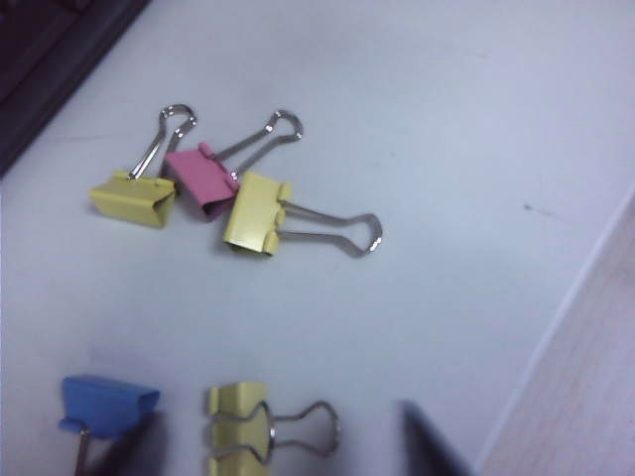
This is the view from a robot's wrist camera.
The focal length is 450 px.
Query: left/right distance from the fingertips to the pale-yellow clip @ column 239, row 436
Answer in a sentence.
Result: That's 0.6 inches left.
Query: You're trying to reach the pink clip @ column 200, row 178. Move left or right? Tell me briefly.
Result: Left, no doubt.
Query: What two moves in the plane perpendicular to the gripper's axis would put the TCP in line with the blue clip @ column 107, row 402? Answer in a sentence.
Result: Move the gripper 2.1 inches left and 1.0 inches down.
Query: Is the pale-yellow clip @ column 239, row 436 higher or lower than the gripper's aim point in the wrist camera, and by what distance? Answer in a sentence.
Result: Offset is 1.1 inches down.
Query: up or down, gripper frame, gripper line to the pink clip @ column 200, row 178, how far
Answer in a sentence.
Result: Moving 1.0 inches up aligns it.
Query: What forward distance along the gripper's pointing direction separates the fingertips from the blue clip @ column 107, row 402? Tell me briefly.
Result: 1.0 inches.
